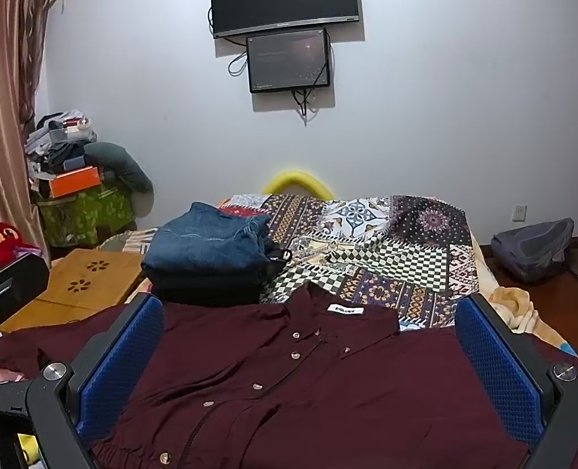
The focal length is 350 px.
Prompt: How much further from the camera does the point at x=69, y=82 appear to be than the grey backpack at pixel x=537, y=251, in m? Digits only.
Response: 0.43

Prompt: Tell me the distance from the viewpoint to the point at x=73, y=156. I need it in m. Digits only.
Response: 1.55

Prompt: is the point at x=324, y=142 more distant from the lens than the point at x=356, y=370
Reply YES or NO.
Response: YES

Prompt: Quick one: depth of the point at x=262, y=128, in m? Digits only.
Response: 1.75

